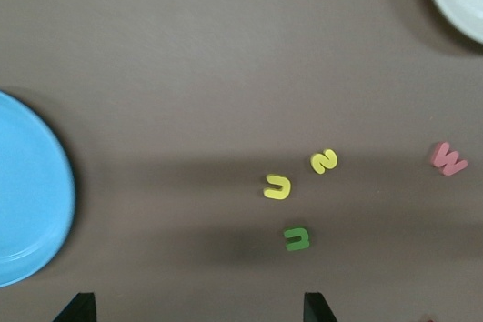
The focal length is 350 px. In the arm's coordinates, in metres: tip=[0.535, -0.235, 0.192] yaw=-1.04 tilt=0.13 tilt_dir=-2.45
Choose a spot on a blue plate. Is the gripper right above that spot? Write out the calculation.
Blue plate: at (3, 185)
Spot straight below the gripper: (208, 188)
Error right in the picture ≈ -0.197 m
Error up in the picture ≈ 0.010 m
Picture right, in the arm's axes = (cos(yaw), sin(yaw)) = (cos(-1.04), sin(-1.04)) = (0.506, -0.862)
Picture up, in the arm's axes = (-sin(yaw), cos(yaw)) = (0.862, 0.506)
Move = error right × picture right + error up × picture up = -0.197 × (0.506, -0.862) + 0.010 × (0.862, 0.506) = (-0.091, 0.175) m
Target = tip + move = (0.535, -0.235) + (-0.091, 0.175) = (0.444, -0.060) m
Distance to move = √((-0.091)² + 0.175²) = 0.197 m
Lined up (within 0.02 m)? 0.197 ≥ 0.02, so no
